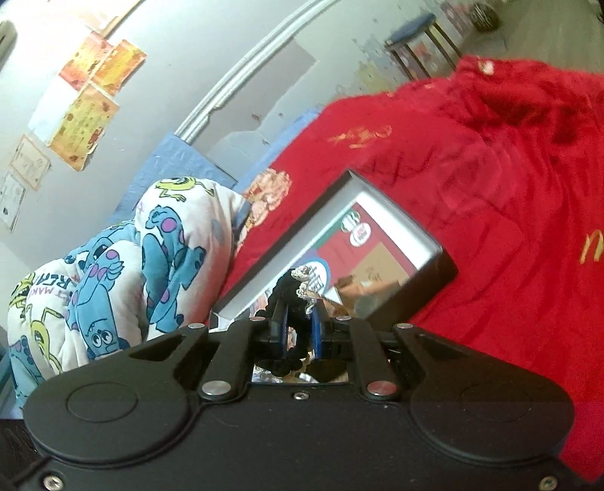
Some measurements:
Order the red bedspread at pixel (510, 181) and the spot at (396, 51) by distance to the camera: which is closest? That's the red bedspread at pixel (510, 181).
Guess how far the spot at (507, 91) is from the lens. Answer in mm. Close to 206 mm.
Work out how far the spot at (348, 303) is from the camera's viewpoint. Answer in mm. About 223 mm from the camera.
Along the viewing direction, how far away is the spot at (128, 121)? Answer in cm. The camera is 103.6 cm from the spot at (128, 121).
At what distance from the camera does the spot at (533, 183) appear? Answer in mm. 174 mm from the camera.
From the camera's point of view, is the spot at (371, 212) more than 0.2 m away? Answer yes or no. yes
